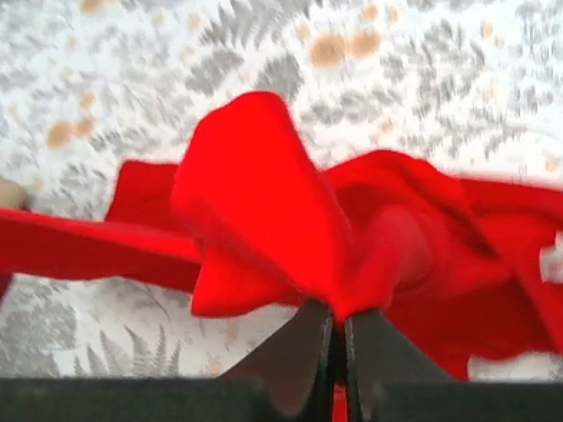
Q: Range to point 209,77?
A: 64.4 cm.
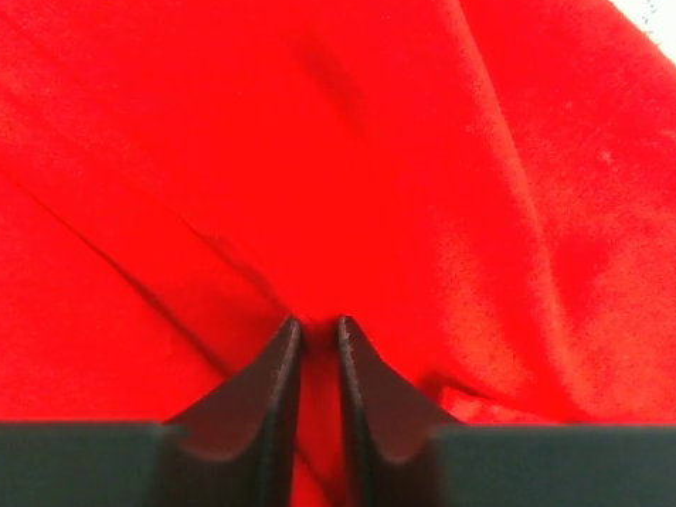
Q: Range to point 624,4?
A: 13.3 cm.
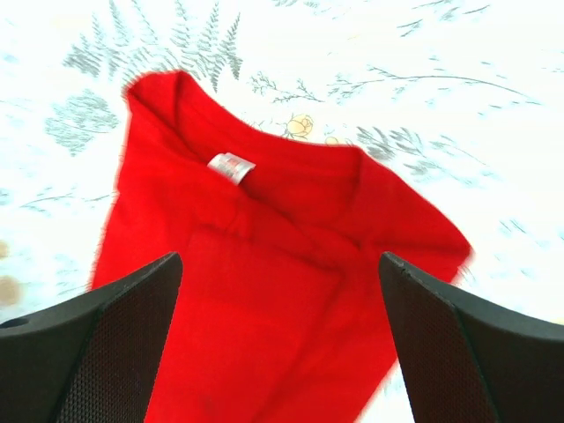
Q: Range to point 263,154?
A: 25.7 cm.
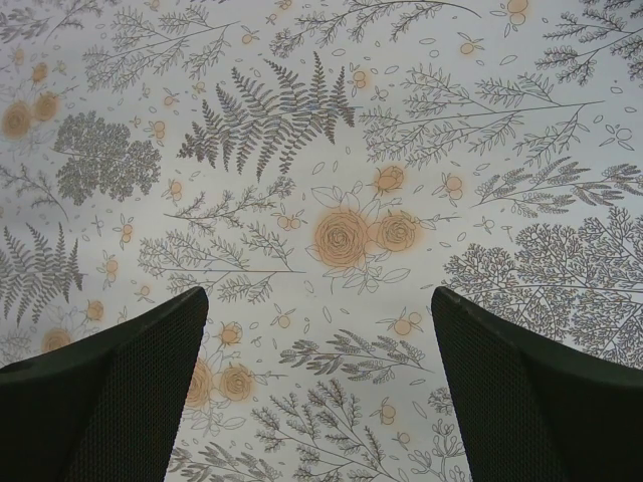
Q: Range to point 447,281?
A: 27.1 cm.
